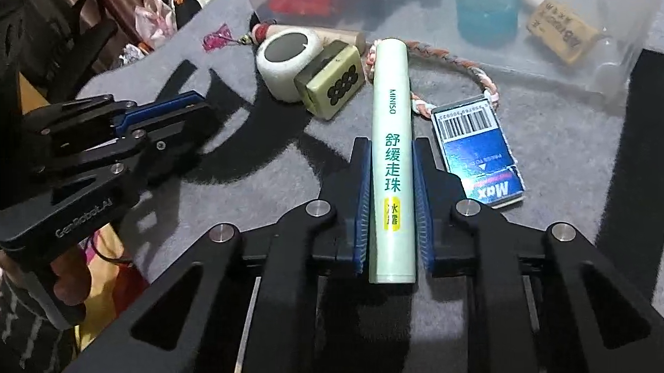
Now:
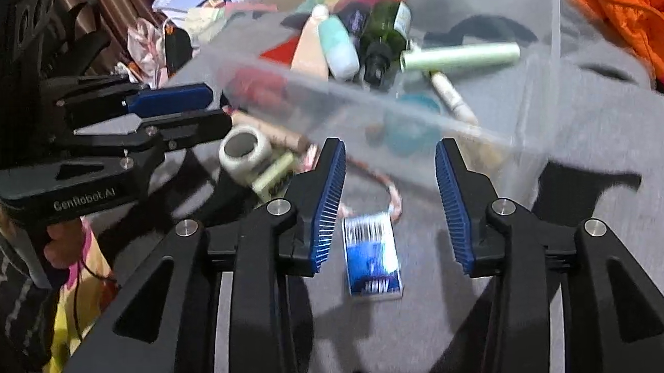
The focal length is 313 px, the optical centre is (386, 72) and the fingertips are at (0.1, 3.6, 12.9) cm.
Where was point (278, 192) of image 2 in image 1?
[340, 93]
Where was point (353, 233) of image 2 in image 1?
[449, 128]
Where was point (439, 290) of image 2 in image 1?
[562, 187]
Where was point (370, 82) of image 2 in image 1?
out of view
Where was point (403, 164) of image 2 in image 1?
[487, 52]
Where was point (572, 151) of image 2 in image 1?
[650, 37]
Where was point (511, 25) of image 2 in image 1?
out of view
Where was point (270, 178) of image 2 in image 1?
[330, 73]
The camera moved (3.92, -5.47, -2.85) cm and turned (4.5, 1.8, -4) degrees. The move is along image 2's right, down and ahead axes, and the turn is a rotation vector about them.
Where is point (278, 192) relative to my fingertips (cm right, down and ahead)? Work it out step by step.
In image 1: (340, 93)
Lens distortion: too large to triangulate
Depth: about 18.2 cm
Right of the camera: about -6.9 cm
Down from the camera: about 7.7 cm
Offset = (right, down, depth) - fingertips = (-6.9, 7.7, 18.2) - (0.1, 3.6, 12.9) = (-7.0, 4.1, 5.3) cm
If I closed now, would that point be between the fingertips? no
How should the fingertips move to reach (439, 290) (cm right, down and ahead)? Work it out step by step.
In image 1: (562, 187)
Lens distortion: too large to triangulate
Depth: about 13.5 cm
Right of the camera: about 2.8 cm
Down from the camera: about 11.6 cm
Offset = (right, down, depth) - fingertips = (2.8, 11.6, 13.5) - (0.1, 3.6, 12.9) = (2.7, 8.0, 0.6) cm
If I closed now, would that point be between the fingertips? no
